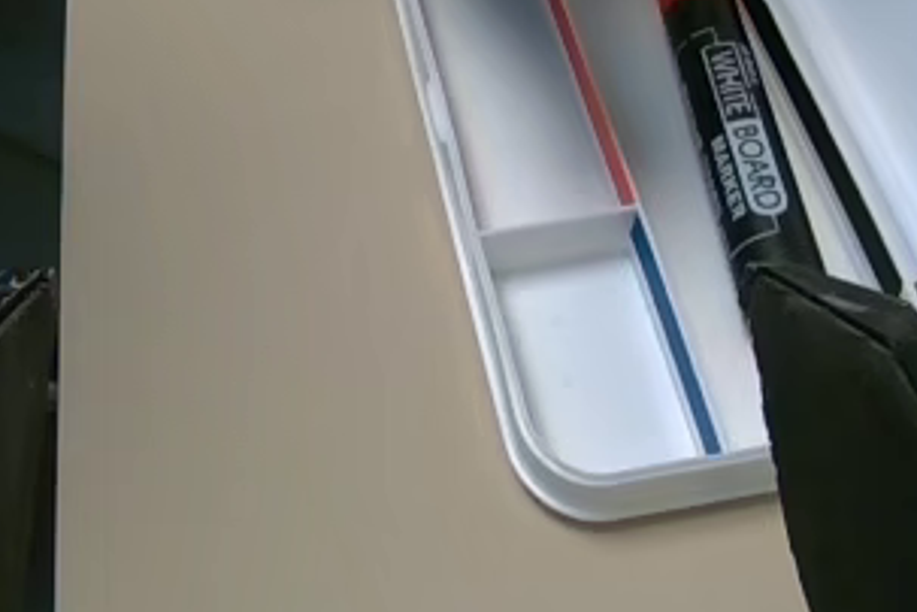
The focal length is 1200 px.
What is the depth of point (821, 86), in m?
0.272
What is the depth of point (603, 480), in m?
0.224
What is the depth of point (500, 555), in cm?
23.2
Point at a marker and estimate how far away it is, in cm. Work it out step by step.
Location: (755, 189)
Endpoints: (687, 111), (759, 89)
Apparent size = √((759 - 687)² + (111 - 89)²) = 75 px
Physical size ≈ 1.6 cm
Distance from the camera = focal length × physical size / apparent size = 1200 × 1.6 / 75 = 25.6 cm
